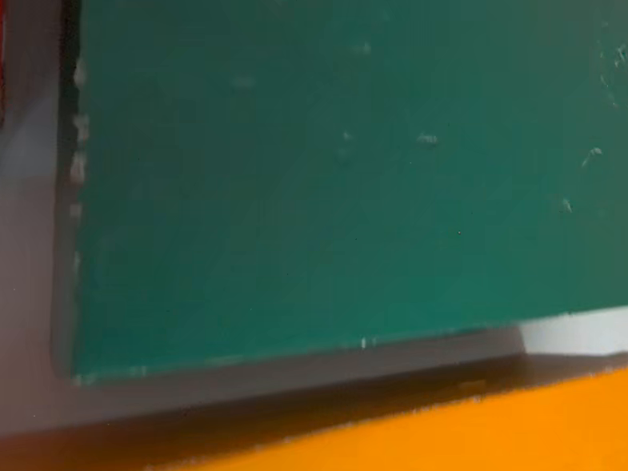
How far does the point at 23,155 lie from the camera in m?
0.254

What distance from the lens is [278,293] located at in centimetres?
16.7

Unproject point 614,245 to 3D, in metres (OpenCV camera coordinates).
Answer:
(0.152, 0.005, 0.246)

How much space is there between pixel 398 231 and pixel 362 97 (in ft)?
0.152

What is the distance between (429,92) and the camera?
0.204 metres

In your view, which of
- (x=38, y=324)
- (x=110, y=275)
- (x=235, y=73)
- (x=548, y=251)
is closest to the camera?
(x=110, y=275)

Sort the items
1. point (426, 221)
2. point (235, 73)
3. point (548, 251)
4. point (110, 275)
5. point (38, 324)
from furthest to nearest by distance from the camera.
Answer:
point (38, 324), point (548, 251), point (426, 221), point (235, 73), point (110, 275)

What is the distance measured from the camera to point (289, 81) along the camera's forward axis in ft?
0.584

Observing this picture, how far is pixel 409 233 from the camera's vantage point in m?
0.191

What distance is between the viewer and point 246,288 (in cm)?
16.3

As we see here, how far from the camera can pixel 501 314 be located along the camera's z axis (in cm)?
20.5

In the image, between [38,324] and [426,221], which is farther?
[38,324]

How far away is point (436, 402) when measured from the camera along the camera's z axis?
0.641 feet

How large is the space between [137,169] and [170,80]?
0.026m

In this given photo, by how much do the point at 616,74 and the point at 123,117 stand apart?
249 mm

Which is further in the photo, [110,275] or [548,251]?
[548,251]

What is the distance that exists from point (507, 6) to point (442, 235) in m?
0.112

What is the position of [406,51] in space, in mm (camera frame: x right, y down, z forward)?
(37, -66, 201)

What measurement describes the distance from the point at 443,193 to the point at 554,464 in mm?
115

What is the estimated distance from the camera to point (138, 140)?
0.511ft

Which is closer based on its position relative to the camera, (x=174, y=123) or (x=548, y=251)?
(x=174, y=123)

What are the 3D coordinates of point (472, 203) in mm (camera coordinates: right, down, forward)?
(64, -12, 207)

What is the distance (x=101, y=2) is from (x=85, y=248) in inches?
2.39
